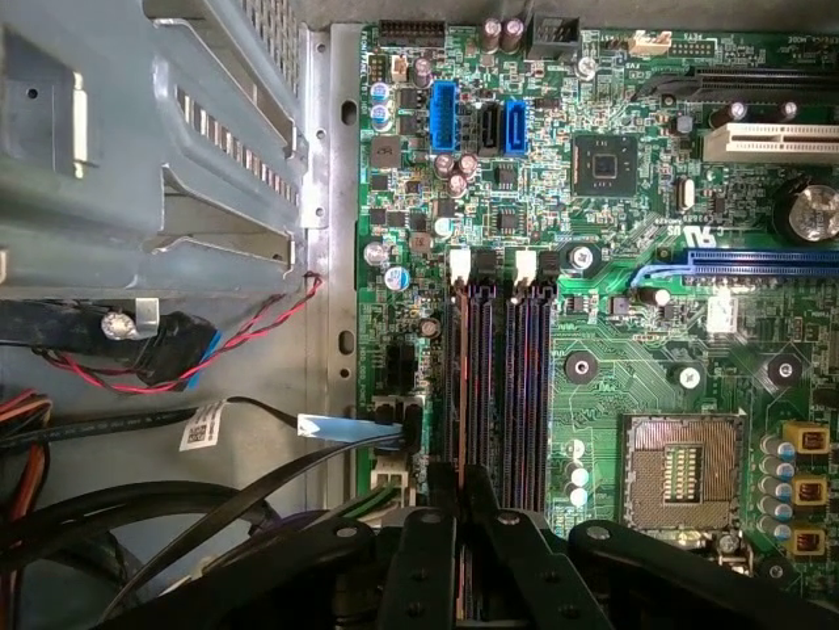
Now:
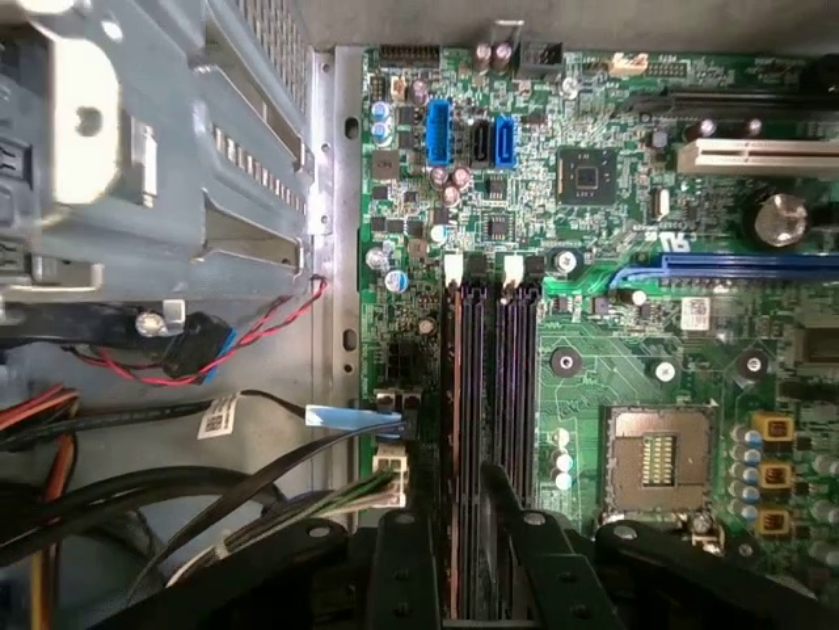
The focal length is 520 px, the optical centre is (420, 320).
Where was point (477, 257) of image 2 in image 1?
[486, 253]
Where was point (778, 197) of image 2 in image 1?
[809, 188]
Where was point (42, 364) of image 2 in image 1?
[13, 368]
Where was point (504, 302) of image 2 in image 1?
[514, 302]
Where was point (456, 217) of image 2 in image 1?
[463, 209]
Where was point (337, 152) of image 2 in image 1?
[333, 139]
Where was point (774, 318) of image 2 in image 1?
[807, 319]
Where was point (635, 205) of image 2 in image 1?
[656, 196]
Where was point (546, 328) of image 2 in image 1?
[559, 330]
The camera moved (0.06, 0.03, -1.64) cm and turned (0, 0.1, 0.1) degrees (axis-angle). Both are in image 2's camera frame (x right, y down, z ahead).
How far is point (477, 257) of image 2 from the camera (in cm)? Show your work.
Same point in image 1: (486, 253)
Lens distortion: small
With the camera's turn undone = (486, 253) rotated by (0, -0.1, -0.1) degrees = (485, 253)
Shift in x = 485 − 477 = 8 px, too small to triangulate
Estimated depth ≈ 18.1 cm
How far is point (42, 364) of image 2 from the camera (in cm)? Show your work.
Same point in image 1: (13, 368)
Lens distortion: small
With the camera's turn undone = (13, 368) rotated by (0, -0.1, -0.1) degrees = (12, 369)
Shift in x = 12 − 42 = -30 px
Pixels from centre = 12 − 420 = -408 px
Depth = (focal length × move right − pixels from centre × move ahead) ÷ shift = (520 × 0.06 − (-408) × (-1.64)) ÷ (-30) = (31.2 − 669.12) ÷ (-30) = -637.92 ÷ (-30) = 21.3 cm
